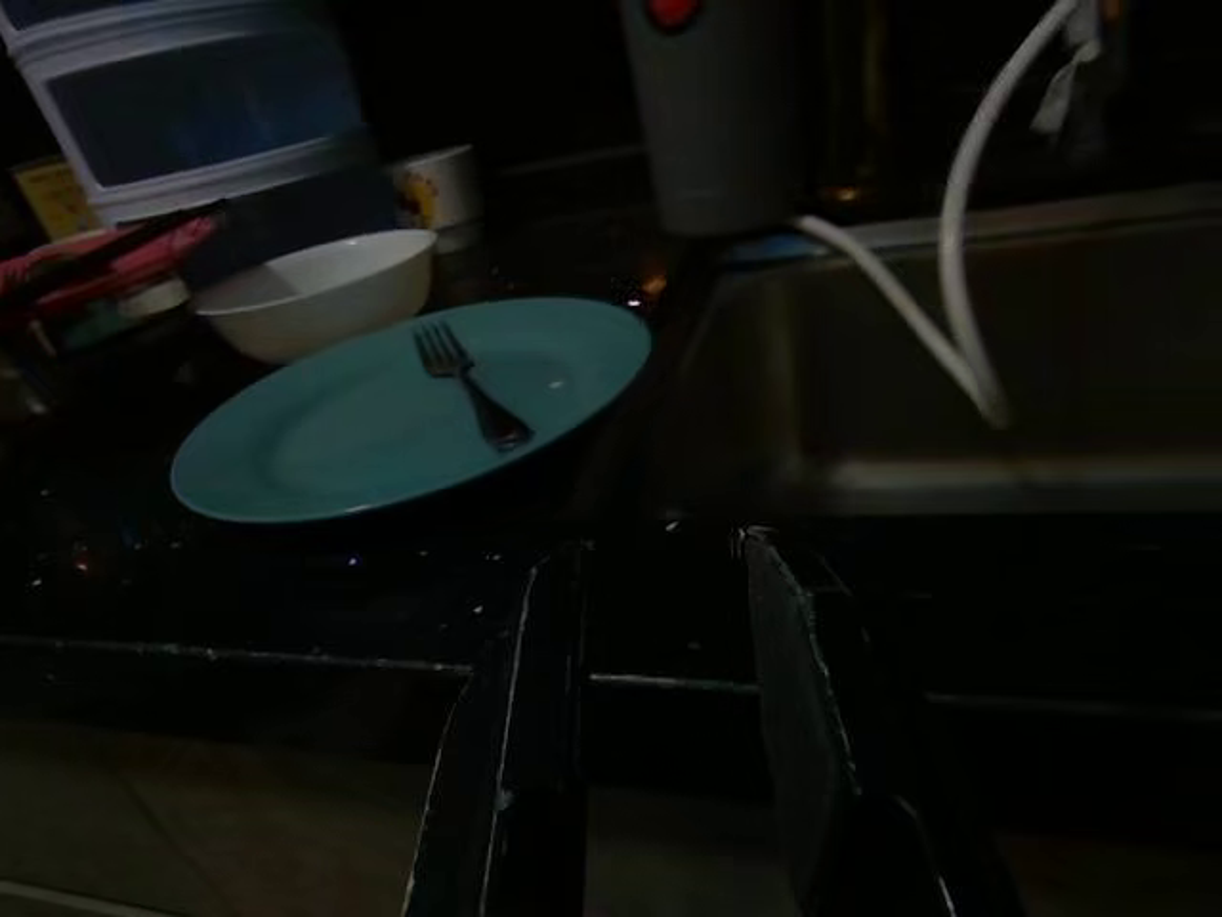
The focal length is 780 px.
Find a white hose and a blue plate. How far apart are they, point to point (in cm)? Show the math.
White hose: pixel (961, 190), depth ≈ 31.5 cm
Blue plate: pixel (350, 430), depth ≈ 33.2 cm
Difference across the image ≈ 27.3 cm
Depth difference = 33.2 - 31.5 = 1.7 cm
Distance = √(difference across the image² + depth difference²) = √(27.3² + 1.7²) = 27.4 cm
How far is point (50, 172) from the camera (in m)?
0.670
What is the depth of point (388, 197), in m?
0.614
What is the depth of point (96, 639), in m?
0.235
